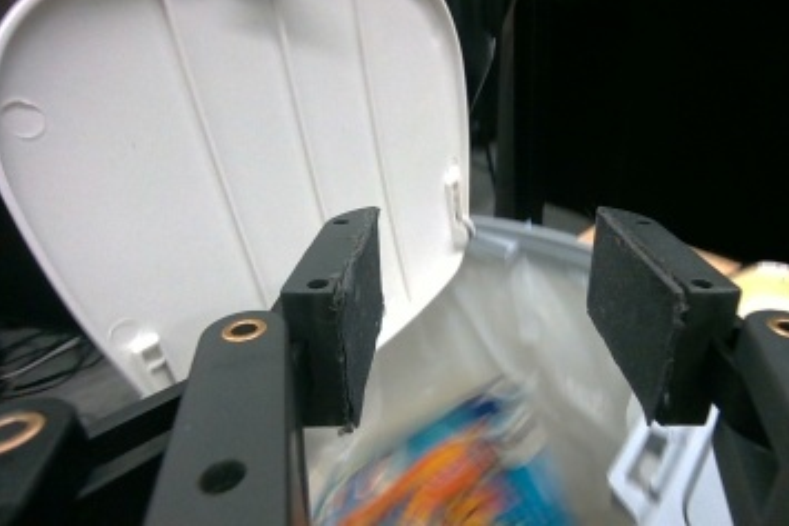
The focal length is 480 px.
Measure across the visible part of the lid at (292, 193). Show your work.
Real size ≈ 16.8 cm
Edges: (3, 193), (465, 193)
Apparent size = 465 - 3 = 462 px
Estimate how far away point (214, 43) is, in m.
0.137
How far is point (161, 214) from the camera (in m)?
0.138
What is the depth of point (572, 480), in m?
0.270
